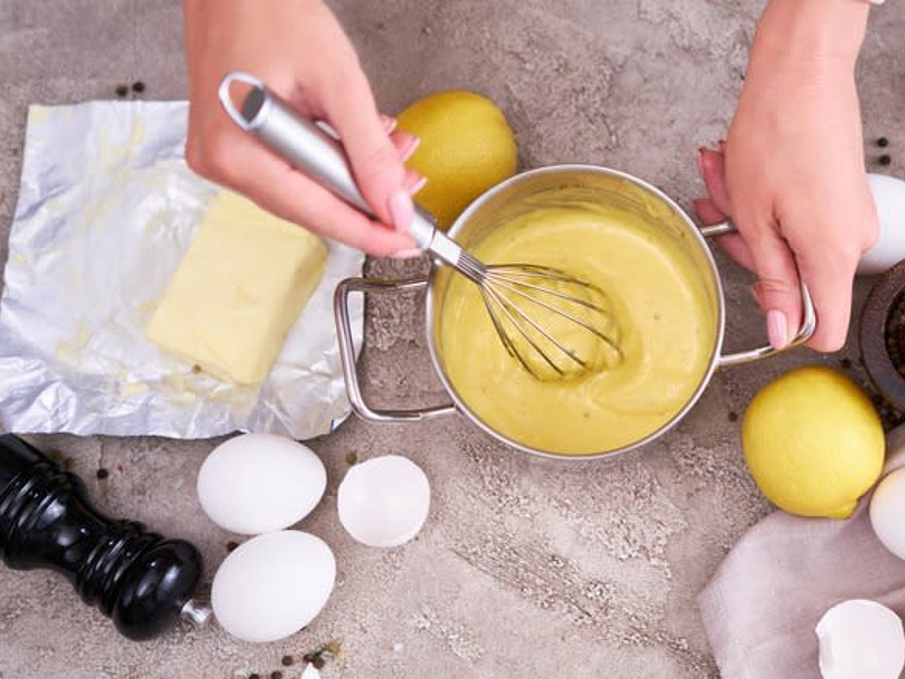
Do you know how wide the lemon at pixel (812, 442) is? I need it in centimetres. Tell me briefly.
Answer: 6.5 cm or so.
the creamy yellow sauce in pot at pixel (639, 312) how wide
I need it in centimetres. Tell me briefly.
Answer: It measures about 11.3 cm.
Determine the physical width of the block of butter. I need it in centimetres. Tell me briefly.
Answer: 5.7 cm wide.
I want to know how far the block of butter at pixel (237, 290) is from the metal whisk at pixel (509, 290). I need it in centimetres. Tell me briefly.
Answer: approx 13.6 cm
